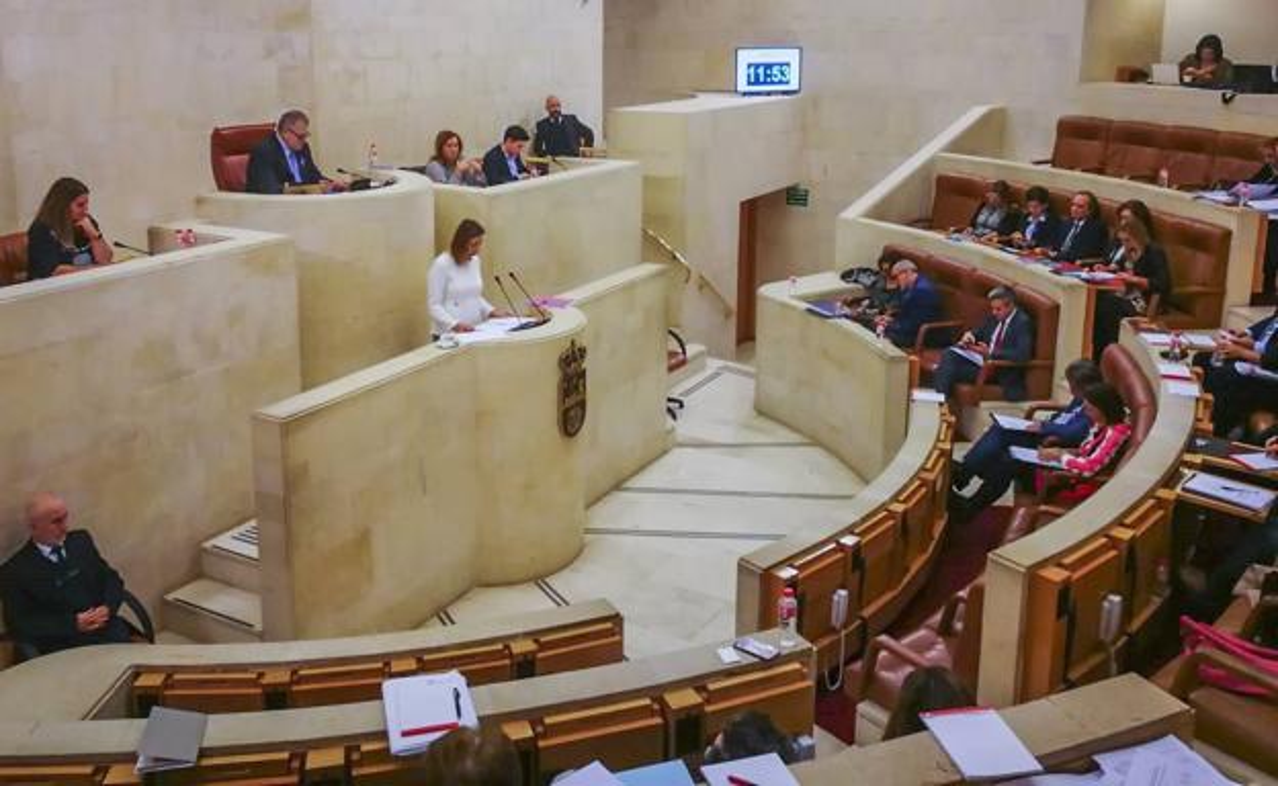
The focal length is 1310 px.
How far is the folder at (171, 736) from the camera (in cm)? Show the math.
Endpoints: (139, 739), (203, 739)
True size ≈ 16.3 cm
Apparent size = 203 − 139 = 64 px
Depth = focal length × true size ÷ apparent size = 1310 × 16.3 ÷ 64 = 333.6 cm
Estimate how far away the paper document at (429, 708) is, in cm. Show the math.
Endpoints: (384, 720), (475, 707)
True size ≈ 24.7 cm
Apparent size = √((475 − 384)² + (720 − 707)²) = 92 px
Depth = focal length × true size ÷ apparent size = 1310 × 24.7 ÷ 92 = 351.7 cm
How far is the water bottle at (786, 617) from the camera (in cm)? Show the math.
Endpoints: (786, 586), (787, 648)
True size ≈ 23.8 cm
Apparent size = √((787 − 786)² + (648 − 586)²) = 62 px
Depth = focal length × true size ÷ apparent size = 1310 × 23.8 ÷ 62 = 502.9 cm
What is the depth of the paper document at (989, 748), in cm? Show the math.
Endpoints: (921, 716), (1042, 769)
True size ≈ 32.6 cm
Apparent size = √((1042 − 921)² + (769 − 716)²) = 132 px
Depth = focal length × true size ÷ apparent size = 1310 × 32.6 ÷ 132 = 323.5 cm
